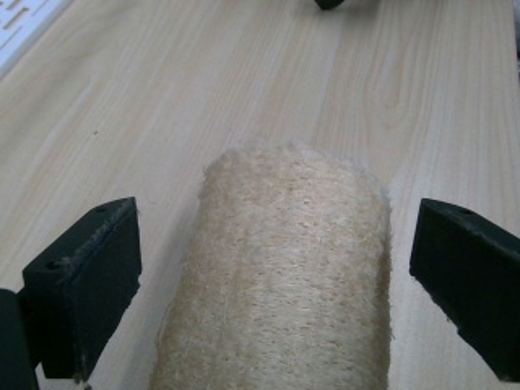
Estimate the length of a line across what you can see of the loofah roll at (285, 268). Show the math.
Physical size ≈ 5.7 cm
Endpoints: (184, 268), (389, 268)
Size in pixels = 389 - 184 = 205 px
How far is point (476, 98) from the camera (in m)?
0.199
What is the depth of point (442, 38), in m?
0.223
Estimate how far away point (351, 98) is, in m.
0.195
